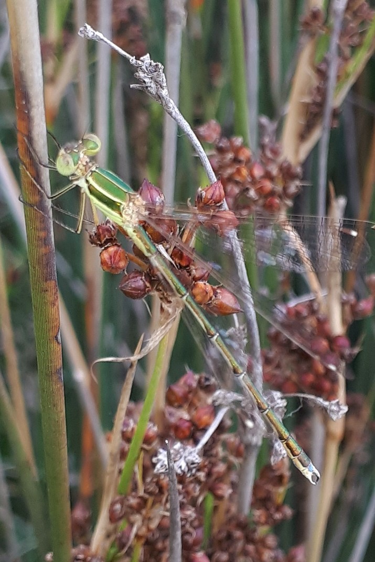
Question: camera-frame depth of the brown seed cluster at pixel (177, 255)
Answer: approximately 3.8 inches

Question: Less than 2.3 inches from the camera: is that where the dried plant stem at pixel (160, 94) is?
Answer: no

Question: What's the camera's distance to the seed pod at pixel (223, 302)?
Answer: approximately 3.7 inches

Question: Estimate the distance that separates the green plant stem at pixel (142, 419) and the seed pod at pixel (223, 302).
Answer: approximately 0.6 inches

